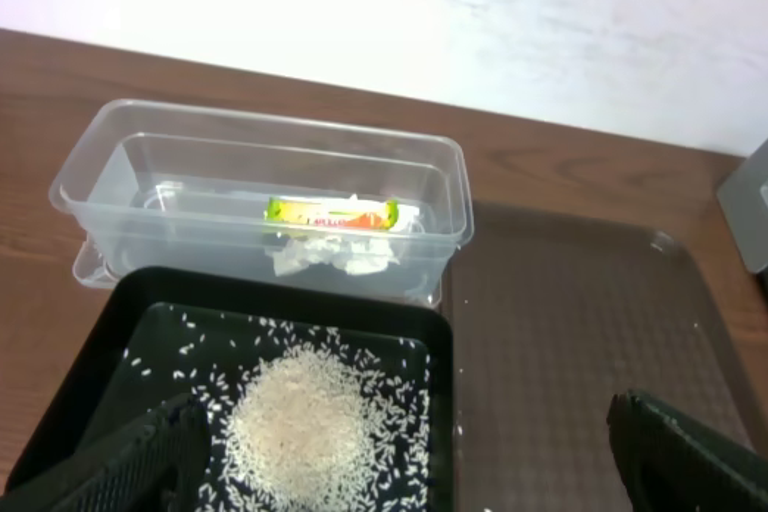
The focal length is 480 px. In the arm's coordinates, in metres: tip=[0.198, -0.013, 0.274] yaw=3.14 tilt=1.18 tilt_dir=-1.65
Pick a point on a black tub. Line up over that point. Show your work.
Black tub: at (80, 380)
Where the gripper would land: below the picture
Gap right in the picture ≈ -0.182 m
Gap up in the picture ≈ 0.109 m
Picture right, in the arm's axes = (cos(yaw), sin(yaw)) = (cos(3.14), sin(3.14)) = (-1.000, 0.002)
Picture up, in the arm's axes = (-sin(yaw), cos(yaw)) = (-0.002, -1.000)
Move = gap right × picture right + gap up × picture up = -0.182 × (-1.000, 0.002) + 0.109 × (-0.002, -1.000) = (0.182, -0.109) m
New position = tip + move = (0.198, -0.013) + (0.182, -0.109) = (0.380, -0.122) m
Length of the move = √(0.182² + (-0.109)²) = 0.212 m
Lined up before moving (within 0.02 m)? 0.212 ≥ 0.02, so no
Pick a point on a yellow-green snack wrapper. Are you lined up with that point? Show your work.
Yellow-green snack wrapper: at (333, 212)
Where the gripper would land: below the picture
Gap right in the picture ≈ -0.024 m
Gap up in the picture ≈ 0.296 m
Picture right, in the arm's axes = (cos(yaw), sin(yaw)) = (cos(3.14), sin(3.14)) = (-1.000, 0.002)
Picture up, in the arm's axes = (-sin(yaw), cos(yaw)) = (-0.002, -1.000)
Move = gap right × picture right + gap up × picture up = -0.024 × (-1.000, 0.002) + 0.296 × (-0.002, -1.000) = (0.023, -0.296) m
New position = tip + move = (0.198, -0.013) + (0.023, -0.296) = (0.221, -0.309) m
Length of the move = √(0.023² + (-0.296)²) = 0.297 m
Lined up (within 0.02 m)? 0.297 ≥ 0.02, so no
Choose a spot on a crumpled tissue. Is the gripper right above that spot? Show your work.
Crumpled tissue: at (325, 253)
Where the gripper would land: below the picture
Gap right in the picture ≈ -0.025 m
Gap up in the picture ≈ 0.217 m
Picture right, in the arm's axes = (cos(yaw), sin(yaw)) = (cos(3.14), sin(3.14)) = (-1.000, 0.002)
Picture up, in the arm's axes = (-sin(yaw), cos(yaw)) = (-0.002, -1.000)
Move = gap right × picture right + gap up × picture up = -0.025 × (-1.000, 0.002) + 0.217 × (-0.002, -1.000) = (0.025, -0.217) m
New position = tip + move = (0.198, -0.013) + (0.025, -0.217) = (0.223, -0.230) m
Length of the move = √(0.025² + (-0.217)²) = 0.218 m
Lined up (within 0.02 m)? 0.218 ≥ 0.02, so no
